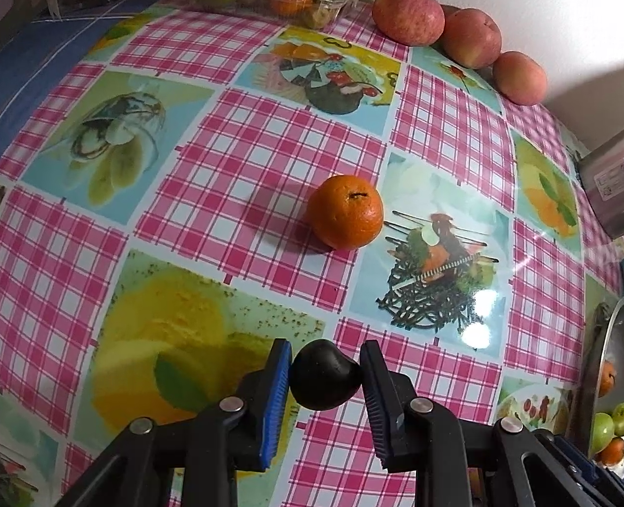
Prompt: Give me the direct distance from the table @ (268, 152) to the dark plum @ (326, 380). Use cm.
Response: 13.7

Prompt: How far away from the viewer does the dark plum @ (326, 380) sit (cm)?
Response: 10.6

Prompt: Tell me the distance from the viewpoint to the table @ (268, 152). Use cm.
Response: 18.1

